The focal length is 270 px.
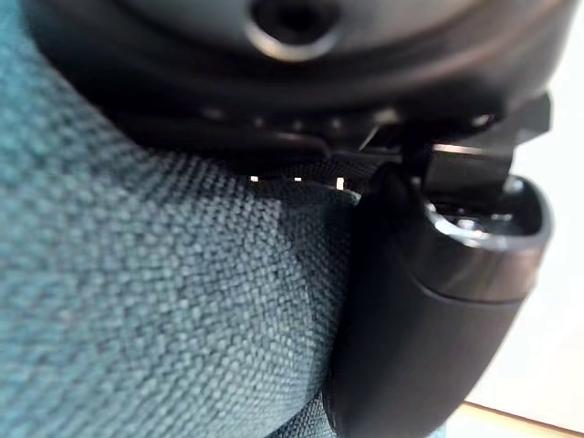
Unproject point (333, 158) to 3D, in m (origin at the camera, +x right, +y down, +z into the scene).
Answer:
(0.008, -0.019, 0.067)

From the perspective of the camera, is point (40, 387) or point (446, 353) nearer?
point (40, 387)

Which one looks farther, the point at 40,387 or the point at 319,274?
the point at 319,274

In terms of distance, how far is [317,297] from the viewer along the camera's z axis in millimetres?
62

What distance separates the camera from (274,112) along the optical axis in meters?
0.047

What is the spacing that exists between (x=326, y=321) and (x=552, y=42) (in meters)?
0.063

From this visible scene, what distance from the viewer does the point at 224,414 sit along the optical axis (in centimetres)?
5.2

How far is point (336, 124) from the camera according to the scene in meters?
0.050

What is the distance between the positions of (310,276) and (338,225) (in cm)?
1.6

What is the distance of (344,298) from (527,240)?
0.124 ft

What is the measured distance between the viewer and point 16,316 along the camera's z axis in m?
0.033

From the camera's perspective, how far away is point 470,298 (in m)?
0.050

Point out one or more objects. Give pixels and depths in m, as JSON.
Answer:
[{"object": "fabric", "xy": [156, 310], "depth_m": 0.044}]

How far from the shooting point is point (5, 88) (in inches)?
1.37

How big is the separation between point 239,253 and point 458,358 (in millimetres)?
50

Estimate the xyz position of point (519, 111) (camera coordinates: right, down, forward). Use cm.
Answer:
(4.0, -2.3, 4.9)

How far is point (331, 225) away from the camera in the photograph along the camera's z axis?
2.65 inches

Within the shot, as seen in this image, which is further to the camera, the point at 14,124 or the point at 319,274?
the point at 319,274
